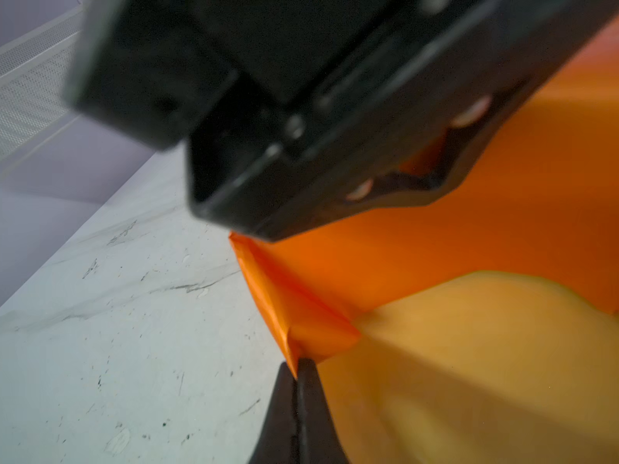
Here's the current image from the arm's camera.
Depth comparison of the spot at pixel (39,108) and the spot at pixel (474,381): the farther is the spot at pixel (39,108).
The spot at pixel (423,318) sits 13 centimeters from the camera.
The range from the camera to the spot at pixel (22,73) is 29 centimeters.
